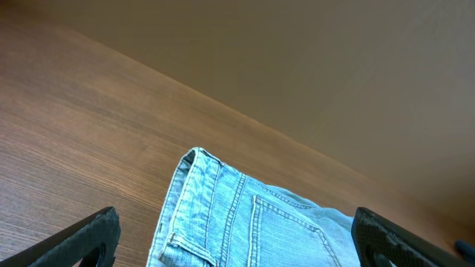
[request] Would the gripper fingertips be able to reach the denim at x=277, y=226 by moving at most 0.4 m in a straight line? Format: JSON
[reply] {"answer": true}
[request] Moving forward 0.076 m, would the gripper's fingertips go farther than the pocket at x=289, y=243? Format: JSON
[reply] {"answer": false}
[request] Which sideways direction, as seen in the image, moves the gripper toward the pocket at x=289, y=243? Format: JSON
[reply] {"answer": "right"}
